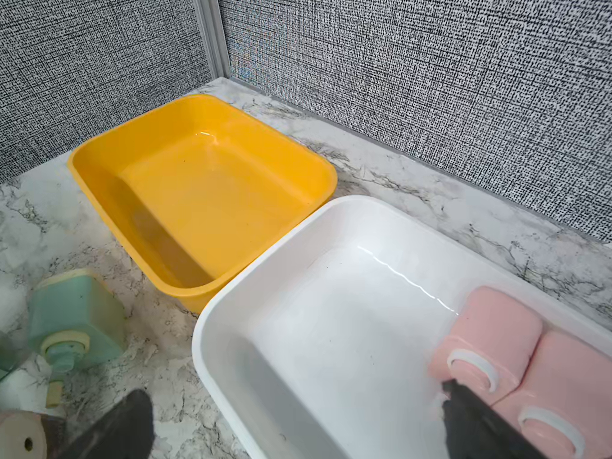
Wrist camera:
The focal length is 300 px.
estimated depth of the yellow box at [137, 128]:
51.1 centimeters.
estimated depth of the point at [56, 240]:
43.9 centimeters.
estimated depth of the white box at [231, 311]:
29.4 centimeters.
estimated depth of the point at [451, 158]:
51.7 centimeters.
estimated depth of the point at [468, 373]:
23.6 centimeters.
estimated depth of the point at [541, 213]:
45.6 centimeters.
